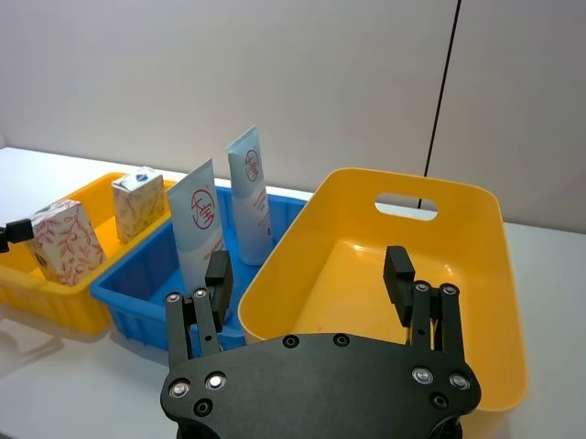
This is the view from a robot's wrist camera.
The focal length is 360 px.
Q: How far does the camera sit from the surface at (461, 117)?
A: 0.49 meters
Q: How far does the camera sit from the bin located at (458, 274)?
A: 0.43 meters
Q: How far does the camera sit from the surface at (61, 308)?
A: 0.37 meters
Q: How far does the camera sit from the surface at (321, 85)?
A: 0.53 meters
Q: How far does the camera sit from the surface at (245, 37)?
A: 0.53 meters
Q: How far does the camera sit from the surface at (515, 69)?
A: 0.44 meters
